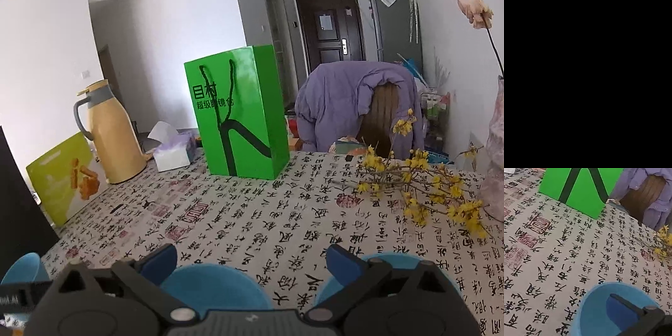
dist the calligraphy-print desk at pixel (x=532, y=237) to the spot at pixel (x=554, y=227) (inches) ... 2.9
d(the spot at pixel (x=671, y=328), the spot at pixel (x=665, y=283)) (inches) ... 17.1
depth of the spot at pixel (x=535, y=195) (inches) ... 20.2
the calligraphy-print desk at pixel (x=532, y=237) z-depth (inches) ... 15.3
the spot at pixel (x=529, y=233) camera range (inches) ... 15.5
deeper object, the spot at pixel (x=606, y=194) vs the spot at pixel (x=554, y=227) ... spot at pixel (x=606, y=194)
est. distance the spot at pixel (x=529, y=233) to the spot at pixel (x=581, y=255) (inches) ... 4.4
